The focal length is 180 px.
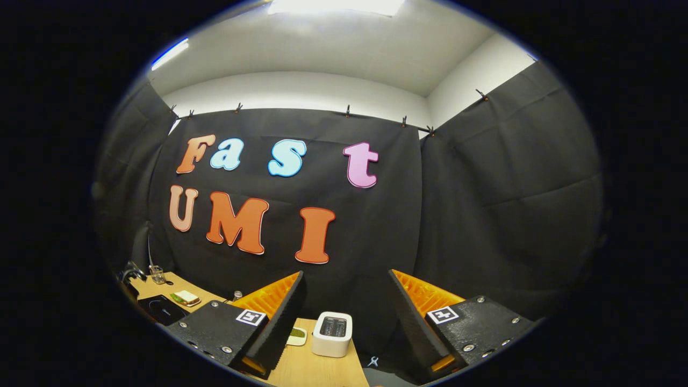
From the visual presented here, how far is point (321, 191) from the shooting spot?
809 mm

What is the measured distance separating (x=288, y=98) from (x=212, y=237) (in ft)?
6.177

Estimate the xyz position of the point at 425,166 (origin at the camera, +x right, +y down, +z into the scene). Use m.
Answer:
(0.487, -0.210, 0.939)

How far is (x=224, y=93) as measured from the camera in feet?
5.080

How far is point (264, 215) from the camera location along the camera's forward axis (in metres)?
0.754

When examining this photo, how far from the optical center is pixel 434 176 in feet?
2.859

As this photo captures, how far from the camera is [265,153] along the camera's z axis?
32.26 inches

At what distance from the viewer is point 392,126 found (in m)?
0.976

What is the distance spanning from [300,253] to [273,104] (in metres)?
1.918

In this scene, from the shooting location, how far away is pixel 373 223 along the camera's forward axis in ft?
2.689

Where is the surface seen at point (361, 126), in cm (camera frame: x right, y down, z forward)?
(9.8, -47.3, 93.9)

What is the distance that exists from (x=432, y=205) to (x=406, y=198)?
6.05 inches

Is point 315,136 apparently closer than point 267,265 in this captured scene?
No

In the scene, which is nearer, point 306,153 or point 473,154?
point 473,154

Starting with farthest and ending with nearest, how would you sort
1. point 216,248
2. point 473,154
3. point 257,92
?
point 257,92
point 216,248
point 473,154

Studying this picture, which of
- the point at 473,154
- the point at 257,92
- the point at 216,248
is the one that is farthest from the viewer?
the point at 257,92

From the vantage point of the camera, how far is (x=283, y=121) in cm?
89.5

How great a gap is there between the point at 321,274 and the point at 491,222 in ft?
2.589

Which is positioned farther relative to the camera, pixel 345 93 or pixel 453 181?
pixel 345 93

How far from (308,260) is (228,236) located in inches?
17.30

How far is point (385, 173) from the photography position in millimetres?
873

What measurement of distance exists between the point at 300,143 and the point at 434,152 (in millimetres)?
783

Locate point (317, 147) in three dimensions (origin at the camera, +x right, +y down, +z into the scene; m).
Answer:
(-0.141, -0.297, 0.858)
